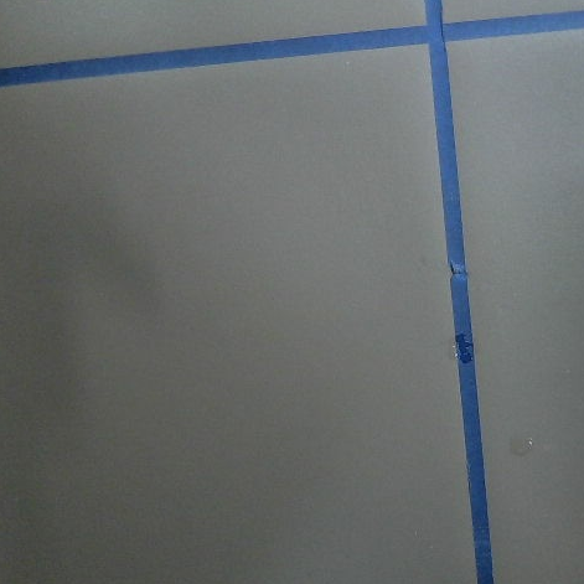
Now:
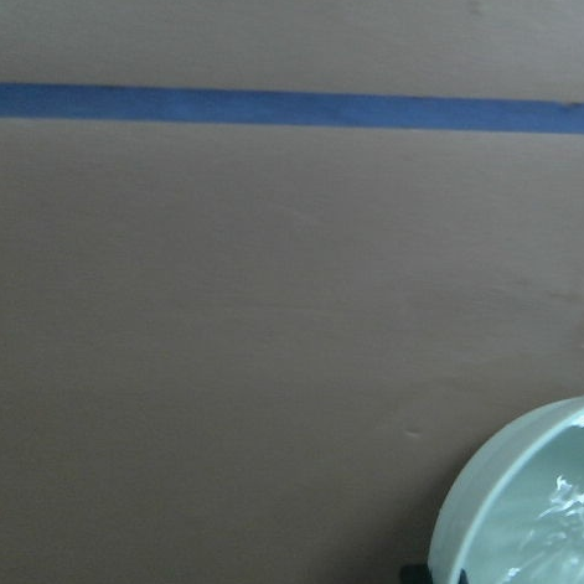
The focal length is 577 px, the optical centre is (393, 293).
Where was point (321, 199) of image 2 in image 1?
out of view
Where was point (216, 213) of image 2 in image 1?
out of view
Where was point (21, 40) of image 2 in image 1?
out of view
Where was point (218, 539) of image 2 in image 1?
out of view
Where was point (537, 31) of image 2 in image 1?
out of view
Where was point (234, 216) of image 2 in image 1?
out of view
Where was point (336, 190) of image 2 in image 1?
out of view
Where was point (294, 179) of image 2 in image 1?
out of view
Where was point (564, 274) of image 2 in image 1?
out of view
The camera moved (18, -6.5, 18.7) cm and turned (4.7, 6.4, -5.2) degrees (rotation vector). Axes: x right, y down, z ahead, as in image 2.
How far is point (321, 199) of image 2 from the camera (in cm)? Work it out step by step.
Same point in image 1: out of view, so can't triangulate
Depth by eye ≈ 16.7 cm
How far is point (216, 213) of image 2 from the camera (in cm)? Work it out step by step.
Same point in image 1: out of view, so can't triangulate
Depth by eye ≈ 16.3 cm
